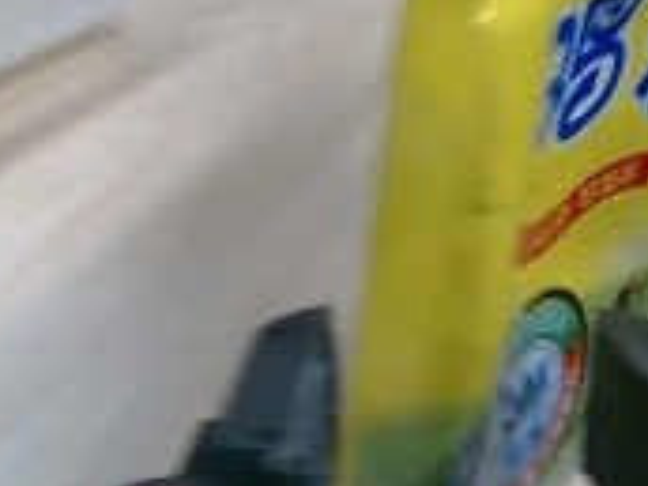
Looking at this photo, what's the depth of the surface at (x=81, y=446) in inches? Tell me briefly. The distance between the lens and the surface at (x=81, y=446) is 7.6 inches.
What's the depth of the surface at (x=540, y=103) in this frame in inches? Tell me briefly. From where the picture was taken, the surface at (x=540, y=103) is about 3.9 inches away.
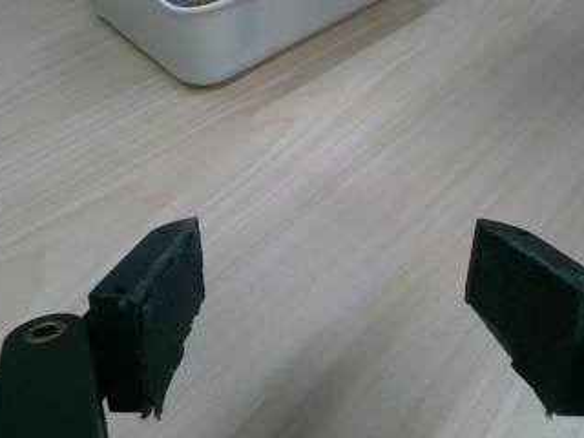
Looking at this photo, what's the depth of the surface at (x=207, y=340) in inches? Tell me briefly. The distance between the lens and the surface at (x=207, y=340) is 5.9 inches.
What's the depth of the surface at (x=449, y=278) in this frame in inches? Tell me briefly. From where the picture was taken, the surface at (x=449, y=278) is about 6.5 inches away.
